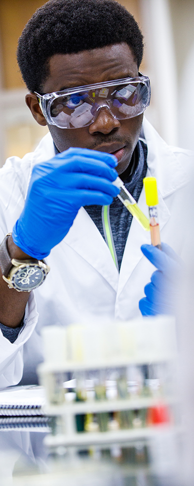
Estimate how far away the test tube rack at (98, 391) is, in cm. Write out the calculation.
Edges: (43, 351), (175, 351)
True size ≈ 11.3 cm
Size in the image = 175 − 43 = 132 px
Focal length ≈ 910 px
Distance = focal length × true size ÷ size in the image = 910 × 11.3 ÷ 132 = 77.9 cm
